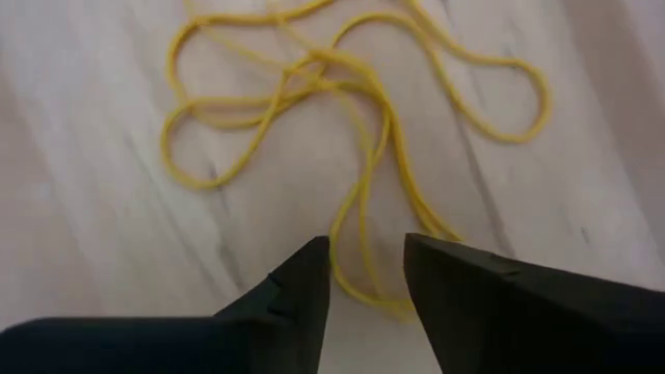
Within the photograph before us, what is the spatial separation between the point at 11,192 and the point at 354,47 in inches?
4.58

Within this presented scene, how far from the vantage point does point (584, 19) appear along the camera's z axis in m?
0.14

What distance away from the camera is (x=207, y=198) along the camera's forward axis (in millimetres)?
108

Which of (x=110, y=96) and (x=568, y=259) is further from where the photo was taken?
(x=568, y=259)

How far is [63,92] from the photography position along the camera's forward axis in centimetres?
10.3

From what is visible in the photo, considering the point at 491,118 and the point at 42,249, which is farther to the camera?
the point at 491,118

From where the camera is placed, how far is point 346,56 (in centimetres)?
11.8

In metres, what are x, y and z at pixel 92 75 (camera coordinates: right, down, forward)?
(-0.076, -0.036, 0.104)

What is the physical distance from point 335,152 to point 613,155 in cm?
11.3

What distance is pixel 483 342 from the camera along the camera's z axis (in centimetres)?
6.6

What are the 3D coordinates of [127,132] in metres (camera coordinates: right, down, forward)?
(-0.065, -0.018, 0.105)

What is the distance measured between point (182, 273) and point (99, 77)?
67 mm

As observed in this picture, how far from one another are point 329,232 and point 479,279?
0.06 meters

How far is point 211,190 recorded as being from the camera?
10.8 centimetres

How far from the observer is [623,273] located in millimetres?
131

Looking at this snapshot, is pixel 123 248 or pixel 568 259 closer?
pixel 123 248

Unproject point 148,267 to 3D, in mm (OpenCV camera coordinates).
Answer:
(-58, 24, 103)

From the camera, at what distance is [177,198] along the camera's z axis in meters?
0.11

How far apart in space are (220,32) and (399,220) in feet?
0.29

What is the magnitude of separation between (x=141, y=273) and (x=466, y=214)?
110 mm

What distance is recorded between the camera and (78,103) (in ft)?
0.34
